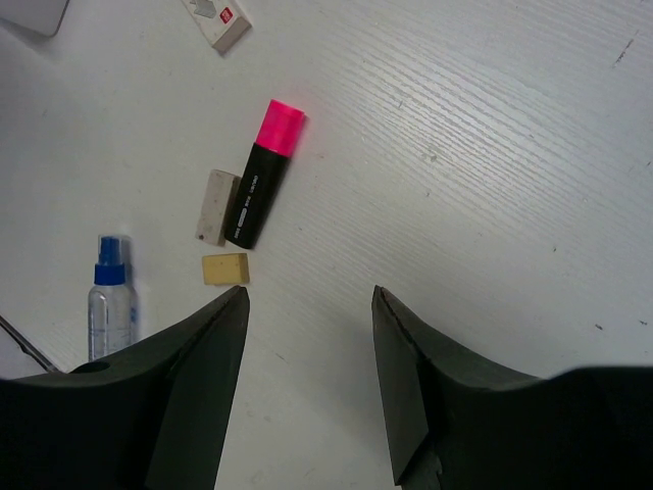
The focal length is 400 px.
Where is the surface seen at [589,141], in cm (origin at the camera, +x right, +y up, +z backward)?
(15.0, 6.3, -22.6)

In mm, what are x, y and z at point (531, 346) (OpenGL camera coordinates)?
(126, -59, -245)

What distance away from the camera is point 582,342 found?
23.6cm

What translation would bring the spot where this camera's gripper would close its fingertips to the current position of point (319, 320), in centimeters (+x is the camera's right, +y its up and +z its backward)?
(0.1, -3.3, -13.8)

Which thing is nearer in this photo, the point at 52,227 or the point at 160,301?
the point at 160,301

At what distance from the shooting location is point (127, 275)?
0.340m

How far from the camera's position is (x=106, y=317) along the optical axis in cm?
31.9

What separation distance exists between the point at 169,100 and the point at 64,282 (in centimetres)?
19.6

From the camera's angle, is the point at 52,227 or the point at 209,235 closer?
the point at 209,235

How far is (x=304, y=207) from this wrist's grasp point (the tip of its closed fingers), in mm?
143

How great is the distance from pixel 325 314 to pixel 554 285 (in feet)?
0.484

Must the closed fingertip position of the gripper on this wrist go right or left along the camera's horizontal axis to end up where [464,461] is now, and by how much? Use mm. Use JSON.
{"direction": "right", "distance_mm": 27}

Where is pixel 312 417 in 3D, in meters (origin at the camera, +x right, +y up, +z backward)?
(-0.011, -0.123, -0.296)

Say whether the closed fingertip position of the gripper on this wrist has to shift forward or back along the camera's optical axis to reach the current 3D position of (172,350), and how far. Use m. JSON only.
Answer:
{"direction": "back", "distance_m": 0.063}

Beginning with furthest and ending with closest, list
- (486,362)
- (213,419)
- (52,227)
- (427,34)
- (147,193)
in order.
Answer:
1. (52,227)
2. (147,193)
3. (427,34)
4. (213,419)
5. (486,362)

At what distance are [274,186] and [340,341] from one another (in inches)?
4.69

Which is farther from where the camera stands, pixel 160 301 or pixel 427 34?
pixel 160 301

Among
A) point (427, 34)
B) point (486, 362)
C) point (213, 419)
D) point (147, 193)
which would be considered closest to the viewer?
point (486, 362)

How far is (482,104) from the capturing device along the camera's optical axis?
24.2cm

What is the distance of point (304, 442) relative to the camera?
0.984 feet

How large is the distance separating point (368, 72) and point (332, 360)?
199 millimetres

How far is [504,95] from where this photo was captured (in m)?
0.238

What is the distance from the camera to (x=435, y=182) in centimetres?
25.5

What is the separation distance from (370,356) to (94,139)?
29.2cm

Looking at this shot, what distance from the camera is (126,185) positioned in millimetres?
332

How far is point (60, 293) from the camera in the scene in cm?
36.7

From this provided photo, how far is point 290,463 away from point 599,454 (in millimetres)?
314
